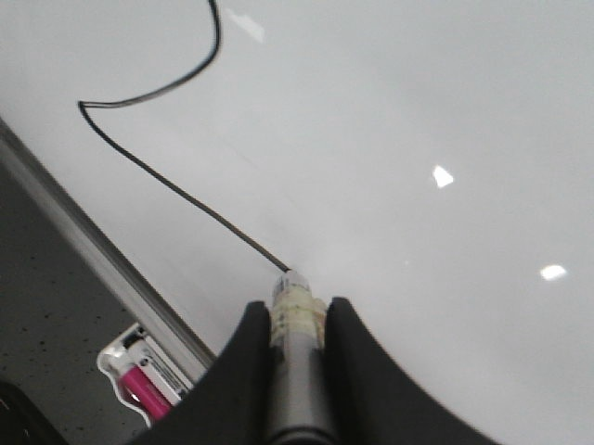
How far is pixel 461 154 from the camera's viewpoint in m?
0.18

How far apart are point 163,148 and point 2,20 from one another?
0.12 meters

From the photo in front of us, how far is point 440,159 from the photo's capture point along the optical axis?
179 mm

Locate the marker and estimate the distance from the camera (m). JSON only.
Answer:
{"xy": [295, 352], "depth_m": 0.095}

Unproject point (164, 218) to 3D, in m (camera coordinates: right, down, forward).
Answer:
(-0.070, 0.003, 0.233)

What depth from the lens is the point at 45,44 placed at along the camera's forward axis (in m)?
0.24

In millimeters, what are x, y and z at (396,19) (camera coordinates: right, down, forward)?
(37, -74, 175)

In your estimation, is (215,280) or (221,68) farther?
(215,280)

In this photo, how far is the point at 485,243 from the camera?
18.0cm

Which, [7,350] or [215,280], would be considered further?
[7,350]

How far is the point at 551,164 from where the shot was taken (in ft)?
0.55

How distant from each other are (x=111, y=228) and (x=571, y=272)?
0.710 feet

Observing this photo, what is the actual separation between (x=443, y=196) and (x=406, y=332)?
0.205 ft

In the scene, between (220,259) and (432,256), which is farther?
(220,259)

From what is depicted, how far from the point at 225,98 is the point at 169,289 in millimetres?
105

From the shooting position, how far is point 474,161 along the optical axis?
0.17m

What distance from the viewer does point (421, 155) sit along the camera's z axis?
7.13 inches

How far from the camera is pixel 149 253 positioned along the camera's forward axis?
241 mm
